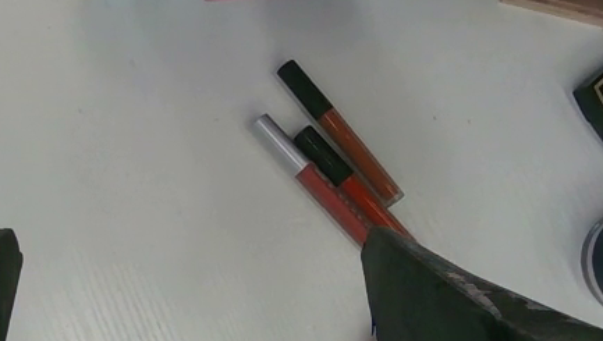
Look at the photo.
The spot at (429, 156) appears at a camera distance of 377 mm.
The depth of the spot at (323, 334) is 355 mm.
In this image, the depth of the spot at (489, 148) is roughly 383 mm.
